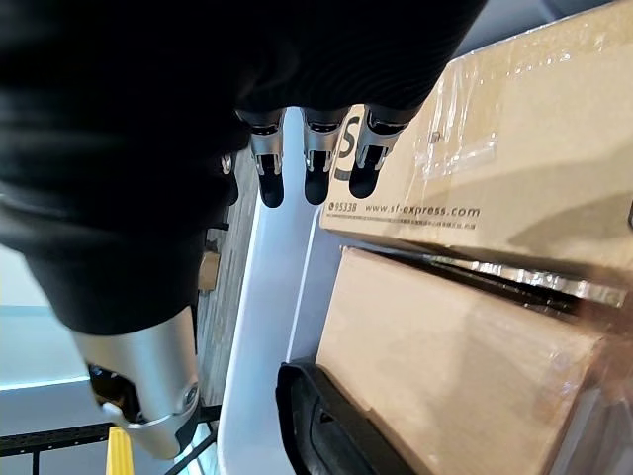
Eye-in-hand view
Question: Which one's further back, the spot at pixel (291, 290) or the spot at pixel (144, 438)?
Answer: the spot at pixel (291, 290)

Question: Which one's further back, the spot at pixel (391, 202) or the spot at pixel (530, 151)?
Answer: the spot at pixel (391, 202)

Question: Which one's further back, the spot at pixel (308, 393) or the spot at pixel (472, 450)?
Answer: the spot at pixel (308, 393)

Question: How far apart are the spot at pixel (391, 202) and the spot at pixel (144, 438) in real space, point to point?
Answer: 0.250 m

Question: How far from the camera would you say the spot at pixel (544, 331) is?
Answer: 0.194 m

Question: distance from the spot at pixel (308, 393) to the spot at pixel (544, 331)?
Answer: 0.280 m

